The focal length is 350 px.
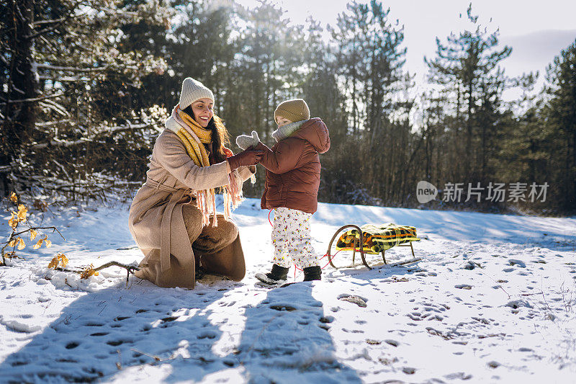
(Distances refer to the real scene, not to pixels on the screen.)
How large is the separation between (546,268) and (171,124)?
3.95 metres

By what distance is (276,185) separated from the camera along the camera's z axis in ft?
10.8

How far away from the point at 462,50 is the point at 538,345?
22.9 m

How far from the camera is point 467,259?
4.07 m

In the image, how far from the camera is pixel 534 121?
20203mm

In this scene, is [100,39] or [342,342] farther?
[100,39]

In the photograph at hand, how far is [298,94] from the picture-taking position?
23.0 m

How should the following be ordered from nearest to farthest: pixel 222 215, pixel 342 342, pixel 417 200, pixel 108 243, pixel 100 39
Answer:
pixel 342 342 < pixel 222 215 < pixel 108 243 < pixel 100 39 < pixel 417 200

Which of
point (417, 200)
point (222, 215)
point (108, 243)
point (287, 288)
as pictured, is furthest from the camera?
point (417, 200)

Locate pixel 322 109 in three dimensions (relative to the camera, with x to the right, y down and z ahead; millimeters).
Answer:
(2070, -4866, 20500)

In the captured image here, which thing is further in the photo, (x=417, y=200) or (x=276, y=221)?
(x=417, y=200)

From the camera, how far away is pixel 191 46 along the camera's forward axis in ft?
59.2

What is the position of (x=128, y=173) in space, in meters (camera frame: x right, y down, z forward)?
(-4.39, -0.50, 9.52)

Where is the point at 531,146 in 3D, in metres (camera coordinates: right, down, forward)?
(13.96, -2.60, 19.81)

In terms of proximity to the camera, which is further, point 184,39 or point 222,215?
point 184,39

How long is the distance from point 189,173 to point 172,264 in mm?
755

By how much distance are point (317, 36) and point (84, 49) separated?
17.5 metres

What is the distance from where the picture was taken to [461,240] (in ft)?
19.9

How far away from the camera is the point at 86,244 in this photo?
4918mm

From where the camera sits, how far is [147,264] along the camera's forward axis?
9.68ft

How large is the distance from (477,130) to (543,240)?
16422mm

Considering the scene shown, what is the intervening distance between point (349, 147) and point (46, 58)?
9.44m

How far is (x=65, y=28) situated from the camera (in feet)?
22.7
